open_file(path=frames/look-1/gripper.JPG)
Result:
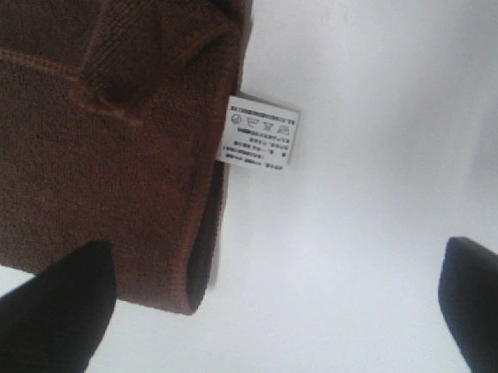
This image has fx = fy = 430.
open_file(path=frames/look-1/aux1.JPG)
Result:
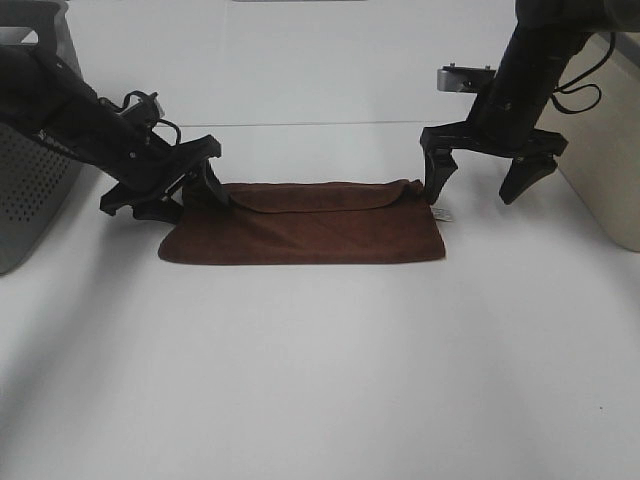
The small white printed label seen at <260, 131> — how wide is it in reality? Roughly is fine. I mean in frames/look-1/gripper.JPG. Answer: 1 in or so.
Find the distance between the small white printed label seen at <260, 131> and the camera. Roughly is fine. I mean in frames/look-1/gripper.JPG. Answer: Looks like 6 in.
